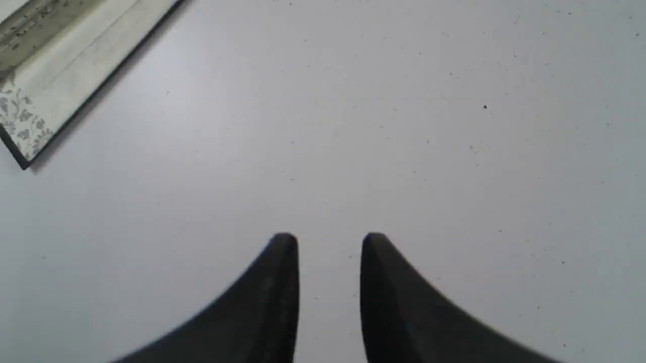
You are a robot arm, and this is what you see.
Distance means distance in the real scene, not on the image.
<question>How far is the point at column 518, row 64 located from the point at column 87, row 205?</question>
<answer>Close to 25.4 cm.</answer>
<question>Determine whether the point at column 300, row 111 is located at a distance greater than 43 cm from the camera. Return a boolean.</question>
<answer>false</answer>
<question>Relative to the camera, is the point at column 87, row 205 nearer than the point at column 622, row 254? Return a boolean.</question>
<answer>false</answer>
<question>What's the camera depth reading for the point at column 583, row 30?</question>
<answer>Depth: 22.2 cm.</answer>
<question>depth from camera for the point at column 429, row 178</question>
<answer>It's about 23.4 cm away.</answer>
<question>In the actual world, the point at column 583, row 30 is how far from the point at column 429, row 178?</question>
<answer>Just about 10.2 cm.</answer>
